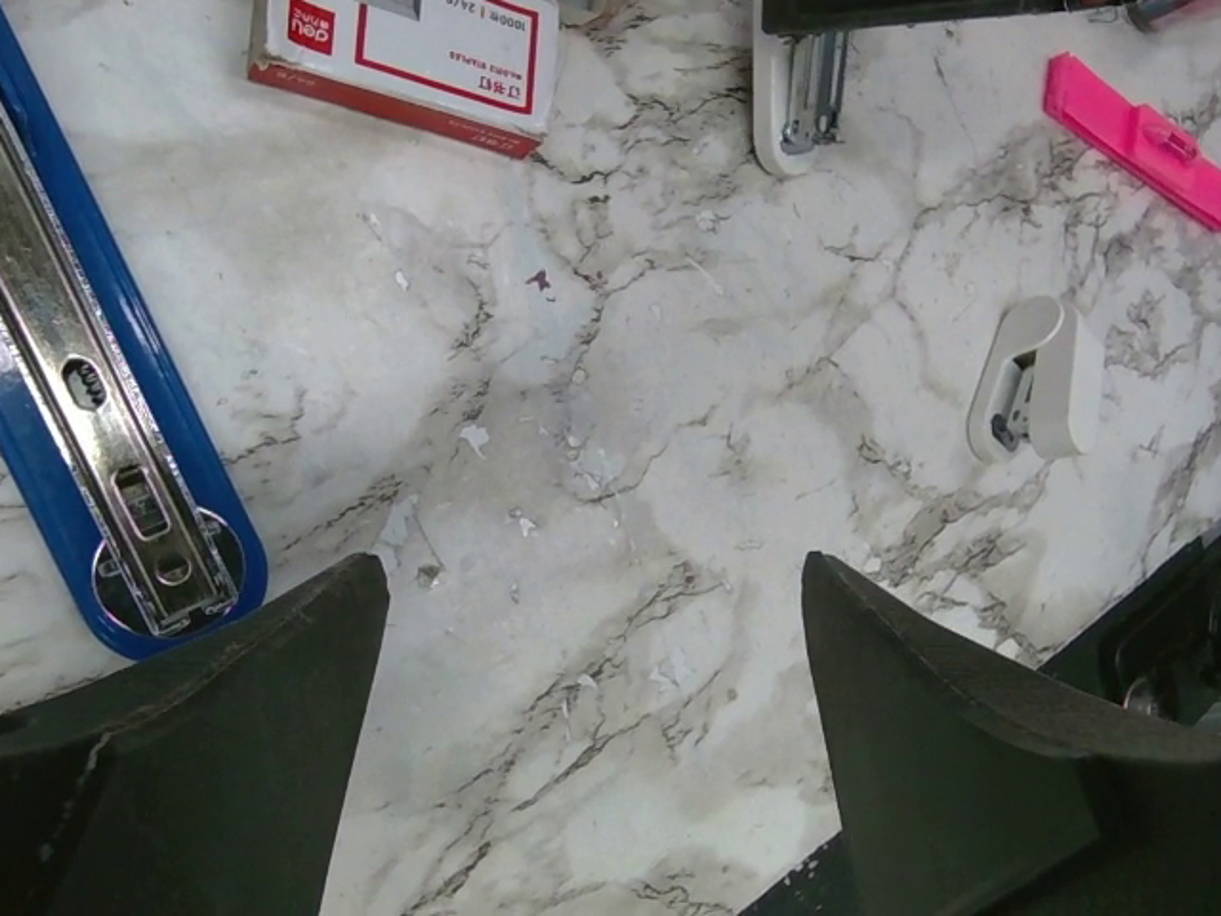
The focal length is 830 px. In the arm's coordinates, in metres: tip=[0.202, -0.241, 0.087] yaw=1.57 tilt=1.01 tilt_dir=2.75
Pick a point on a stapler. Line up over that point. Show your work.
Stapler: at (42, 323)
Going straight down, the gripper lands at: (447, 547)
Gap right in the picture ≈ -0.086 m
Gap up in the picture ≈ 0.044 m
Picture right, in the arm's axes = (cos(yaw), sin(yaw)) = (cos(1.57), sin(1.57)) = (0.001, 1.000)
Picture up, in the arm's axes = (-sin(yaw), cos(yaw)) = (-1.000, 0.001)
Move = gap right × picture right + gap up × picture up = -0.086 × (0.001, 1.000) + 0.044 × (-1.000, 0.001) = (-0.044, -0.086) m
Goal = tip + move = (0.202, -0.241) + (-0.044, -0.086) = (0.158, -0.327) m
Distance to move = √((-0.044)² + (-0.086)²) = 0.097 m
Lined up before moving (within 0.02 m)? 0.097 ≥ 0.02, so no
